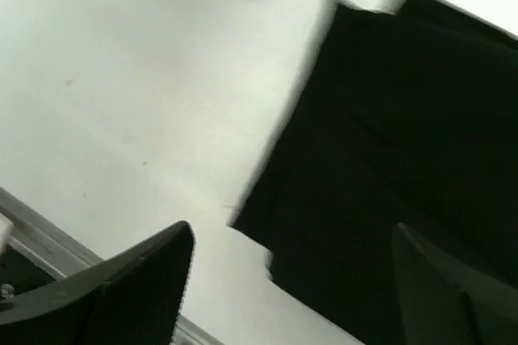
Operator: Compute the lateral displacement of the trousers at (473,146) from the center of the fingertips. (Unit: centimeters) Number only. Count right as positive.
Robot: 11.7
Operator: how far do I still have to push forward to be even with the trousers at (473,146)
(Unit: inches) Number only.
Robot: 4.8
